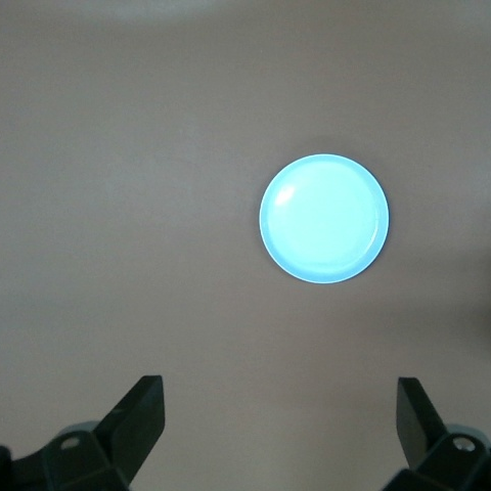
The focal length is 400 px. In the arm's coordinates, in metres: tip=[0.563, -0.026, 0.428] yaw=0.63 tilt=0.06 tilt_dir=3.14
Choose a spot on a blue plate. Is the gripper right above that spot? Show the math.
Blue plate: pixel (323, 219)
Where the gripper would land: (312, 276)
Error right in the image ≈ 0.018 m
Error up in the image ≈ 0.084 m
Image right, in the arm's axes = (cos(yaw), sin(yaw)) = (cos(0.63), sin(0.63)) = (0.808, 0.589)
Image up, in the arm's axes = (-sin(yaw), cos(yaw)) = (-0.589, 0.808)
Move = error right × image right + error up × image up = 0.018 × (0.808, 0.589) + 0.084 × (-0.589, 0.808) = (-0.035, 0.078) m
Target = tip + move = (0.563, -0.026) + (-0.035, 0.078) = (0.528, 0.052) m
Length of the move = √((-0.035)² + 0.078²) = 0.085 m
Lined up (within 0.02 m)? 0.085 ≥ 0.02, so no
